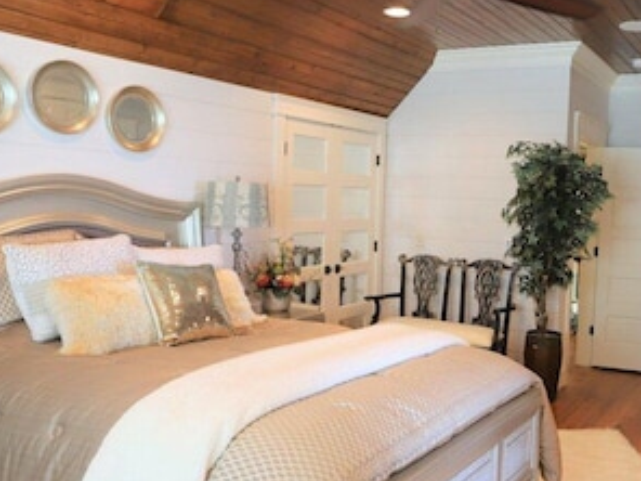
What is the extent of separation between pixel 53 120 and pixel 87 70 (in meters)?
0.33

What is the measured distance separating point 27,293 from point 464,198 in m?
3.23

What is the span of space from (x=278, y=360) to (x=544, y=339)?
2705 millimetres

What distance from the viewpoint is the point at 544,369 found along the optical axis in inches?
177

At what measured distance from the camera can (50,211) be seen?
357 centimetres

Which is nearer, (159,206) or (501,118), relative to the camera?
(159,206)

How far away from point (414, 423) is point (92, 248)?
1838mm

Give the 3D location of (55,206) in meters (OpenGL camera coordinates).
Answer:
(-1.21, 0.15, -3.60)

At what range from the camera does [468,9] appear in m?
4.03

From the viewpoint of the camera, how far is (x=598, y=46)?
4.66 metres

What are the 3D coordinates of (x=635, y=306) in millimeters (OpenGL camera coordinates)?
(2714, -572, -5506)

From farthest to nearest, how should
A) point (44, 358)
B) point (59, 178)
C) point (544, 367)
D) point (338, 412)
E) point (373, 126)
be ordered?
point (373, 126)
point (544, 367)
point (59, 178)
point (44, 358)
point (338, 412)

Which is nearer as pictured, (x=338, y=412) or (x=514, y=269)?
(x=338, y=412)

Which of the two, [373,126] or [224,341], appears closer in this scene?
[224,341]

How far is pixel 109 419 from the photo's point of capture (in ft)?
7.17

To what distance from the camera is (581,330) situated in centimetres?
577

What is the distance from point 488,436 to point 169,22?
8.79 ft

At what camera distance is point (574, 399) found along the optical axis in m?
4.82

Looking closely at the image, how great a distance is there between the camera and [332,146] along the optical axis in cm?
527

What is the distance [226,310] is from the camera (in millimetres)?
3227

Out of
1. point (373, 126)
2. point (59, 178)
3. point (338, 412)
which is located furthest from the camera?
point (373, 126)

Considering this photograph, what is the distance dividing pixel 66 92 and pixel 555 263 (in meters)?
3.03

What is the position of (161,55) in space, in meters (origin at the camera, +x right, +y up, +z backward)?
(-0.82, 1.00, -4.01)
